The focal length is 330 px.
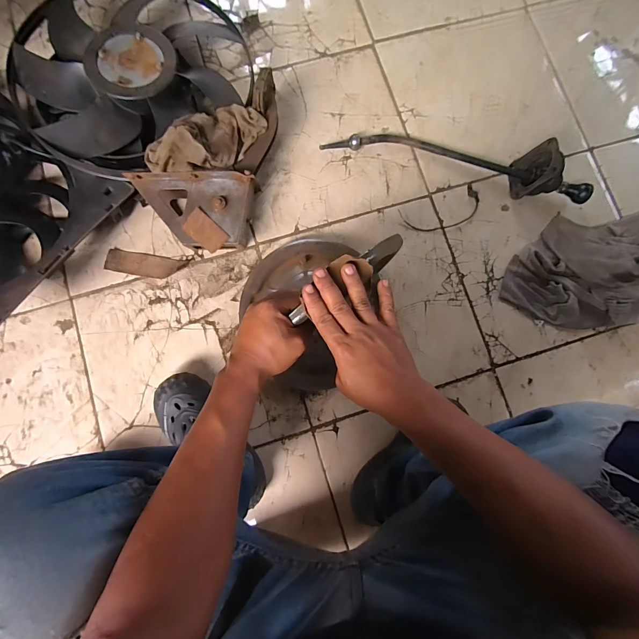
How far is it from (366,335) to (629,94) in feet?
3.051

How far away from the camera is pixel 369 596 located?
0.327 meters

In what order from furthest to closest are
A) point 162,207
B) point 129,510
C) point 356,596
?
point 162,207 → point 356,596 → point 129,510

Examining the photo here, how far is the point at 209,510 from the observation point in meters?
0.275

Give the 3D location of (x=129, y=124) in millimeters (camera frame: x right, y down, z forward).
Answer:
(-371, -381, 642)

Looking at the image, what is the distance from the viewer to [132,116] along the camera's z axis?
0.640 m

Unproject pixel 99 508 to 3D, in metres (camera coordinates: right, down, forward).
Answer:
(-0.179, 0.153, 0.267)

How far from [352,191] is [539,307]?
1.559 feet

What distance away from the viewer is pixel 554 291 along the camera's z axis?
0.689 meters

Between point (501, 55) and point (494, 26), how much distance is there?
0.230ft

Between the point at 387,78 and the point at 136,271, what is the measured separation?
0.704m

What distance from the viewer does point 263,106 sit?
0.635m

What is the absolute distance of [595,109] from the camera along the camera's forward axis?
2.470ft

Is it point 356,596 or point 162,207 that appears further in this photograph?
point 162,207

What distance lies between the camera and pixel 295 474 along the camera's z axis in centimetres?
64.9

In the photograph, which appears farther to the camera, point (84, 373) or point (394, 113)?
point (394, 113)

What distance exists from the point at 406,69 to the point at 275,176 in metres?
0.393

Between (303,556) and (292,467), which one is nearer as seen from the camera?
(303,556)

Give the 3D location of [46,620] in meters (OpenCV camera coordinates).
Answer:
(-0.181, 0.200, 0.218)

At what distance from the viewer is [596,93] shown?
2.459 feet

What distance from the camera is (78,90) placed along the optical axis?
62.9cm

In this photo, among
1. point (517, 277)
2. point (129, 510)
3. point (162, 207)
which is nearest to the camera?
point (129, 510)

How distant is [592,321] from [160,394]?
88.5cm
